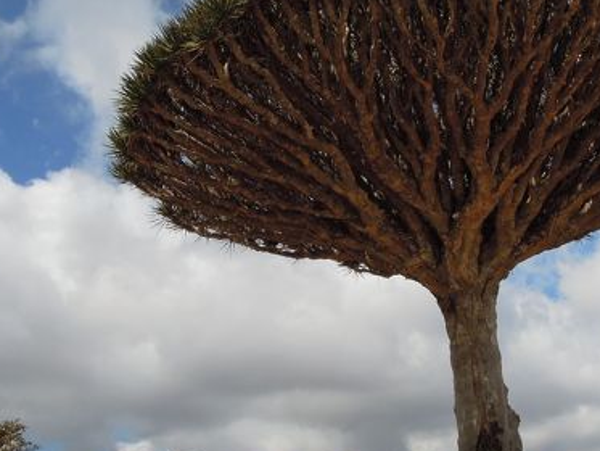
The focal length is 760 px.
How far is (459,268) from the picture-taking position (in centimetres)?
861

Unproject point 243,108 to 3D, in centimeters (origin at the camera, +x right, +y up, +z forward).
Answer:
(-61, 128, 837)

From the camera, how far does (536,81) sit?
7856 mm

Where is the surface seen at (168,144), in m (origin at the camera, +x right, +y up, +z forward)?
(-1.54, 0.95, 8.96)

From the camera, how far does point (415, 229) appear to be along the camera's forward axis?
8.74 metres

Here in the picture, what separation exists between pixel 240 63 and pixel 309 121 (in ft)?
3.15

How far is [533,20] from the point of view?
719cm

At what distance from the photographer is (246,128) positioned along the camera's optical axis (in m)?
8.17

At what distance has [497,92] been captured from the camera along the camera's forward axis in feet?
25.2

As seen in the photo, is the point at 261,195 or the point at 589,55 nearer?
the point at 589,55

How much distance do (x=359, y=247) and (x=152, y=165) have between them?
2776 millimetres

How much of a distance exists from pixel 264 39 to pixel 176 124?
5.17 ft

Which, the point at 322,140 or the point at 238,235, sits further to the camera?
the point at 238,235

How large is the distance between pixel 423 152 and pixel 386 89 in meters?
0.77

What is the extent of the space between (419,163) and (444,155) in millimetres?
551

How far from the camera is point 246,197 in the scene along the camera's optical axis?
9.05 m

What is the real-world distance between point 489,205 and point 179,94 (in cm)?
359

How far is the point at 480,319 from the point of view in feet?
28.1

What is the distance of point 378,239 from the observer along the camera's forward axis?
8747mm

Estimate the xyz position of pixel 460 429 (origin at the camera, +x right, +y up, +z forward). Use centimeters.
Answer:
(178, -225, 830)
